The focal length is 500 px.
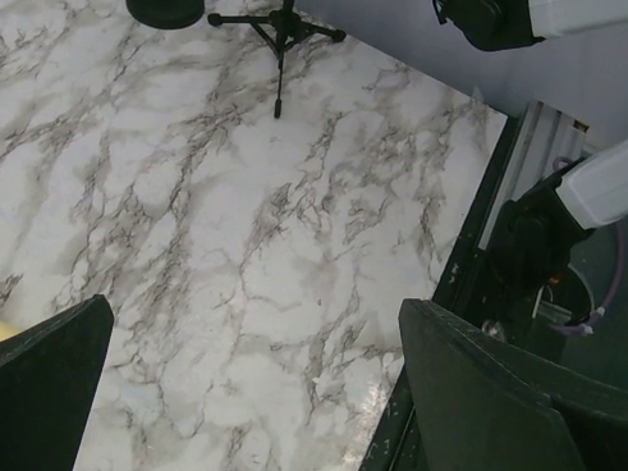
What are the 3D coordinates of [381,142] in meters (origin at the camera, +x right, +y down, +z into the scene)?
(0.088, -0.121, 0.670)

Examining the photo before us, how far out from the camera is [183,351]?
0.475 metres

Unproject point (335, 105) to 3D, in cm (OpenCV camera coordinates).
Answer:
(2.8, -17.5, 68.5)

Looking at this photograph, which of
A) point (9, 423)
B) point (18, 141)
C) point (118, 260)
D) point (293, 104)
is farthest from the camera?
point (293, 104)

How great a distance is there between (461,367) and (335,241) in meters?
0.474

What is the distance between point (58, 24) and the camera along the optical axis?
0.649m

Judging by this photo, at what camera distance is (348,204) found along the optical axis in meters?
0.608

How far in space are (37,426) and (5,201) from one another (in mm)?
497

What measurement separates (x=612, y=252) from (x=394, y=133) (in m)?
0.315

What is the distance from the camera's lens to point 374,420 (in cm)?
48.5

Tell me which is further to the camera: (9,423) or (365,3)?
(365,3)

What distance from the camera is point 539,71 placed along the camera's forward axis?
0.735 meters

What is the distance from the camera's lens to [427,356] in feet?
0.411

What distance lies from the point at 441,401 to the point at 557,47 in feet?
2.367

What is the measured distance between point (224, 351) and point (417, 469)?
8.43 inches

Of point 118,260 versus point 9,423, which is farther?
point 118,260

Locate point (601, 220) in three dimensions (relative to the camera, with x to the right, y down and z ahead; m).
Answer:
(0.257, -0.013, 0.463)

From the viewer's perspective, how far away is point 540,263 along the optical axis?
1.712ft

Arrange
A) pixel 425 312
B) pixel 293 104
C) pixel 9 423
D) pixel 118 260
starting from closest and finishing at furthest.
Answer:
1. pixel 9 423
2. pixel 425 312
3. pixel 118 260
4. pixel 293 104

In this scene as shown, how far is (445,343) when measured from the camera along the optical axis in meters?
0.113

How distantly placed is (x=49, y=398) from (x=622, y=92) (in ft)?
2.644

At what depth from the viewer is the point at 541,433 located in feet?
0.242

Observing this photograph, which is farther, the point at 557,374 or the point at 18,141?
the point at 18,141
